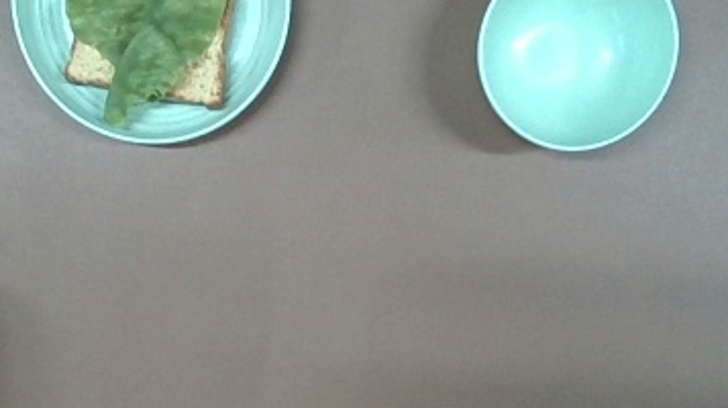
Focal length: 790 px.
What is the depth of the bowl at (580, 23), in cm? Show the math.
Physical size ≈ 13.4 cm
Edges: (478, 46), (678, 46)
Size in the image = 678 - 478 = 200 px
Distance = focal length × physical size / size in the image = 790 × 13.4 / 200 = 52.9 cm
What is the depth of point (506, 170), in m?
0.599
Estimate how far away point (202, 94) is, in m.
0.569
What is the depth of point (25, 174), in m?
0.607
